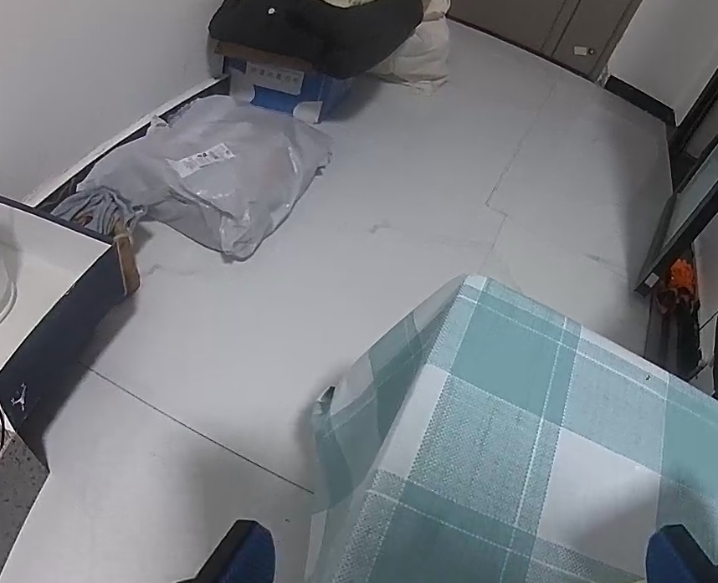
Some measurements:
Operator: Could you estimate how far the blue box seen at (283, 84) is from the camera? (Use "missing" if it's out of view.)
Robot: 118.5 centimetres
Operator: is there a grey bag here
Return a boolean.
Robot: true
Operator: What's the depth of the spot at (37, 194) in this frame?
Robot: 80.7 centimetres
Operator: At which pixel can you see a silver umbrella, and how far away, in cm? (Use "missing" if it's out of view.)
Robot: missing
